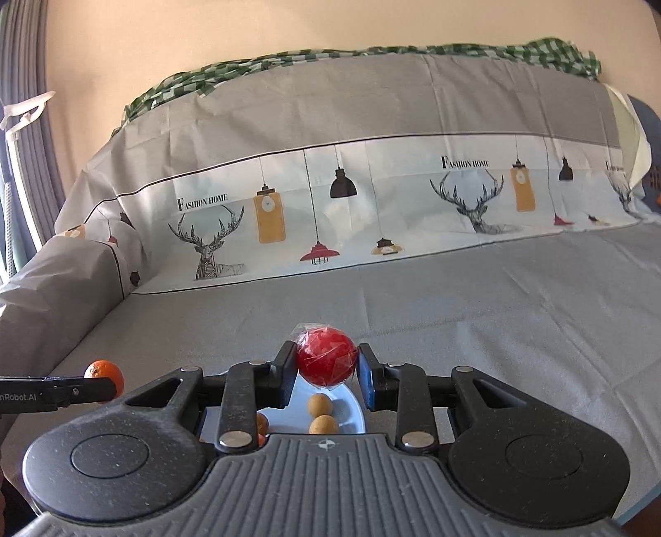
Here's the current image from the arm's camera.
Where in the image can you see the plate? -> [285, 415]
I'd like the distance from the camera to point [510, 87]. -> I'd estimate 590 mm.
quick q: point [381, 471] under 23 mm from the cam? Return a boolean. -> False
